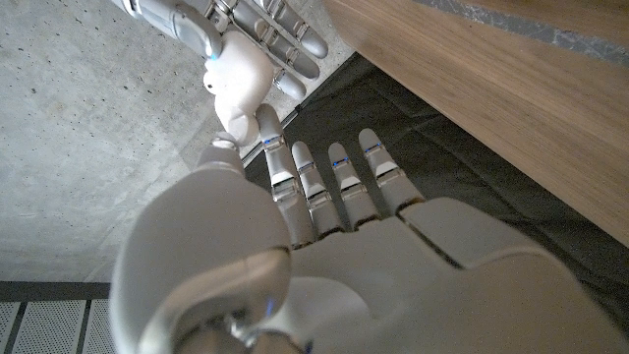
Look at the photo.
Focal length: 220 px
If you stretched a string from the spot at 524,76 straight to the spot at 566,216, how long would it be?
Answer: 25.1 centimetres
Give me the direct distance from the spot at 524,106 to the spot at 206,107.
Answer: 81.4 centimetres
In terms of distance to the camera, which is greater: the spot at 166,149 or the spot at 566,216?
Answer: the spot at 166,149
